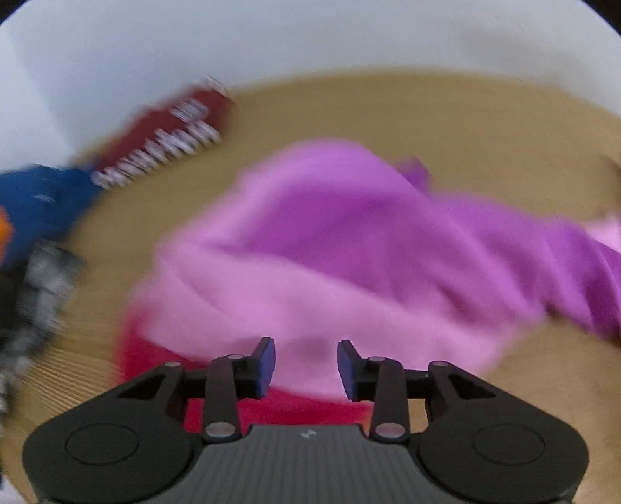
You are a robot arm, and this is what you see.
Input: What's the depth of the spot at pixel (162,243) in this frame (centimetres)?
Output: Roughly 31.7 cm from the viewpoint.
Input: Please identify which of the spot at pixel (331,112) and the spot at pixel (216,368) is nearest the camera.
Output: The spot at pixel (216,368) is closer to the camera.
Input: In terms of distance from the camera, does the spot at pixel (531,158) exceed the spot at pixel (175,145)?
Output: no
